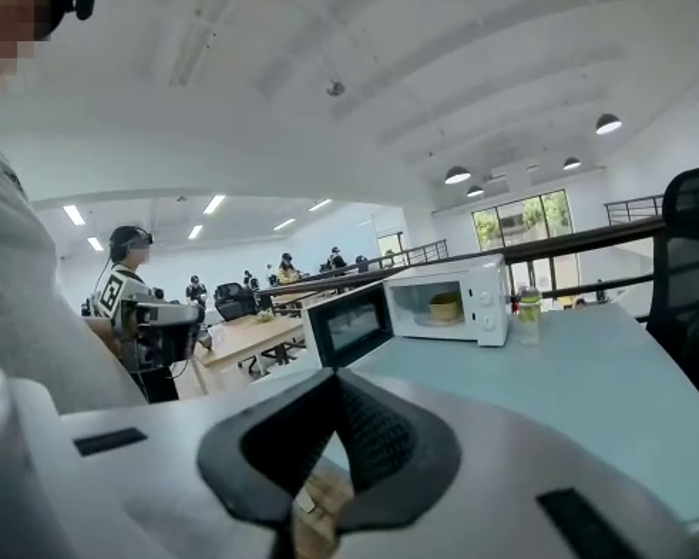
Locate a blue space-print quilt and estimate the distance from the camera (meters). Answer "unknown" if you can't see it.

unknown

